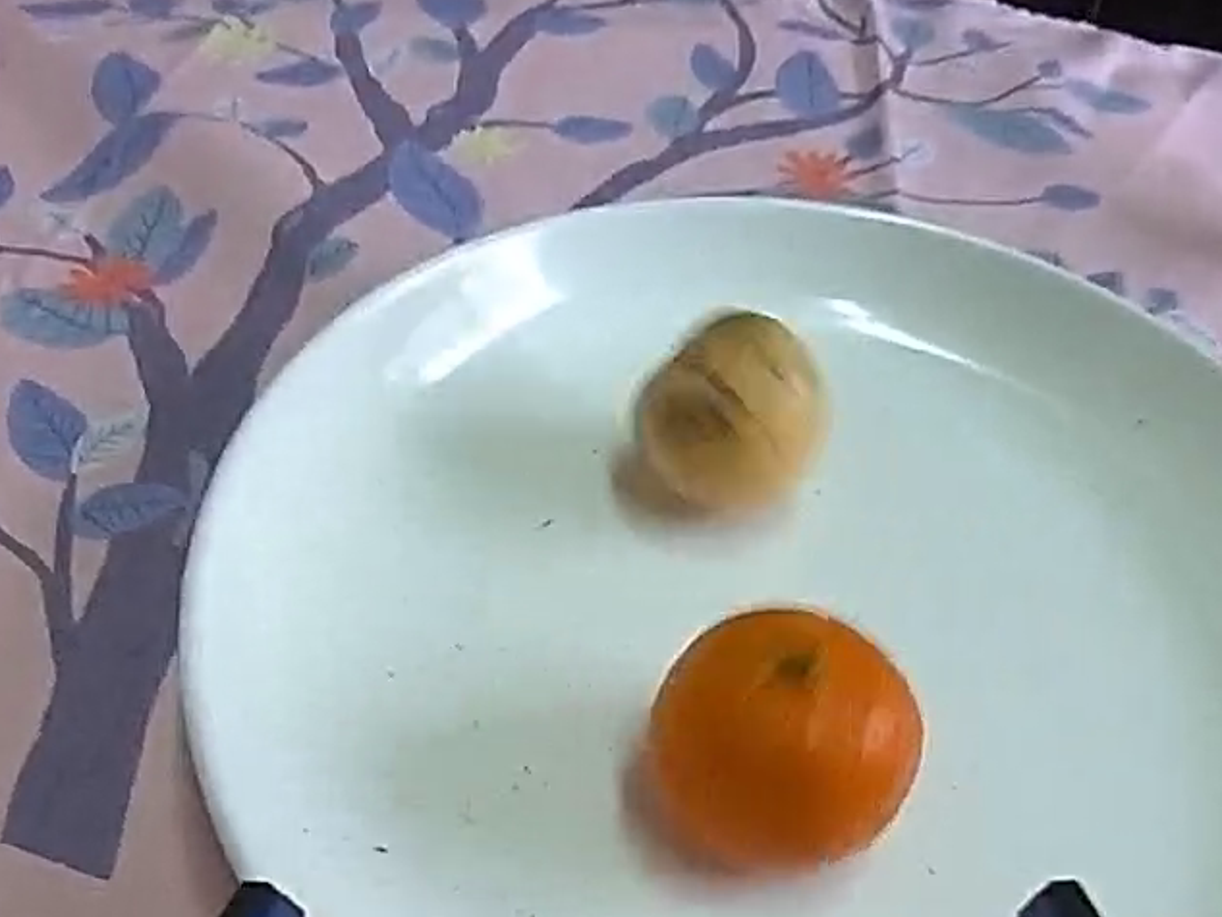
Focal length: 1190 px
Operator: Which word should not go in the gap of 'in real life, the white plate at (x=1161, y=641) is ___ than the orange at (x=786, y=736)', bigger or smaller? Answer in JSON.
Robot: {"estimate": "smaller"}
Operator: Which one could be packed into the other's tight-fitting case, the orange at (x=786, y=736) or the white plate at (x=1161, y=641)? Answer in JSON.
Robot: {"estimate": "the orange"}
